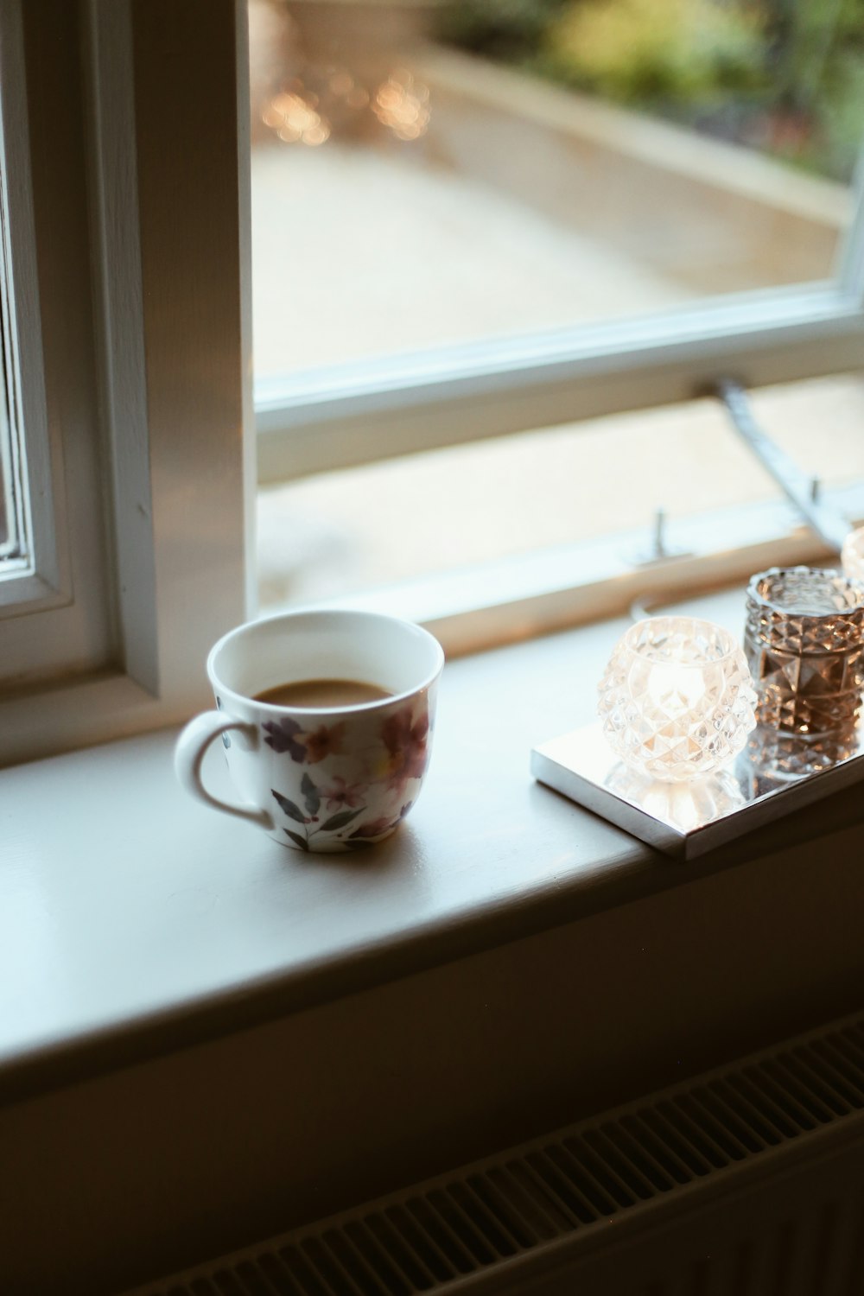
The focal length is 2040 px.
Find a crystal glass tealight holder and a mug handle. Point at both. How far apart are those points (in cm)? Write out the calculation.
Crystal glass tealight holder: pixel (676, 697), depth ≈ 89.1 cm
Mug handle: pixel (196, 757), depth ≈ 83.4 cm
Gap in the image plane ≈ 20.5 cm
Depth gap = 89.1 − 83.4 = 5.7 cm
Distance = √(gap in the image plane² + depth gap²) = √(20.5² + 5.7²) = 21.3 cm
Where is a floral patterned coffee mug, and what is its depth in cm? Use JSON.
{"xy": [320, 741], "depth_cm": 82.8}
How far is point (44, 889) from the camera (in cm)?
84.4
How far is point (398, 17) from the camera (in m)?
0.992
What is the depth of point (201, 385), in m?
0.887
